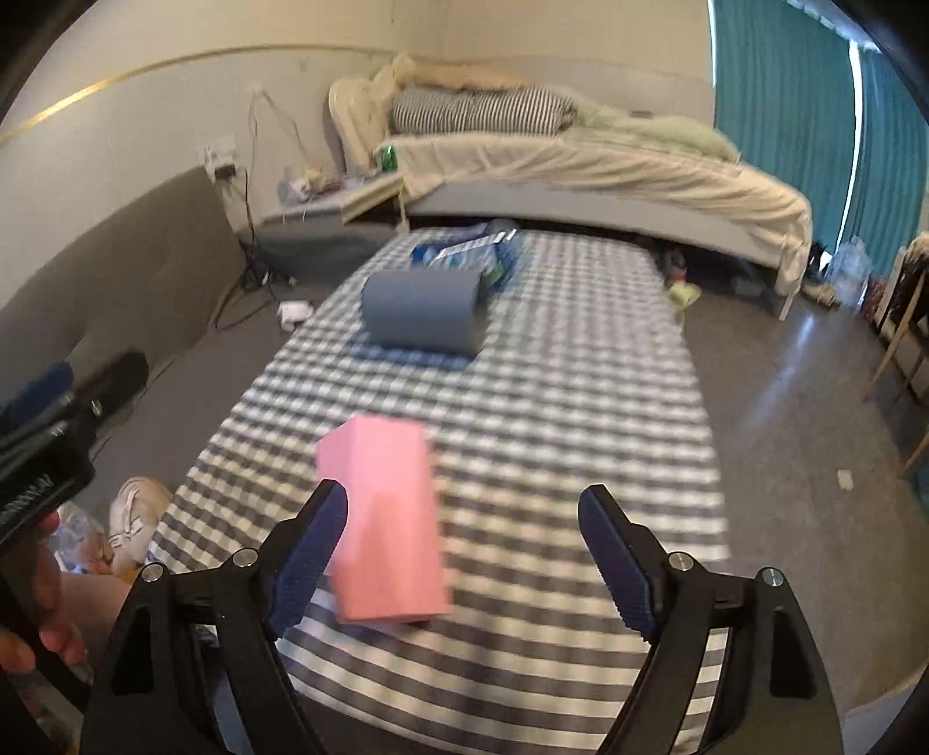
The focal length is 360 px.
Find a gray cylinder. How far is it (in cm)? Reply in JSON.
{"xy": [417, 308], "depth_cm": 27.6}
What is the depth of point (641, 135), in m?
1.30
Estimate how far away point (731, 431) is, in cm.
81.2
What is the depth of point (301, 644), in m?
0.14
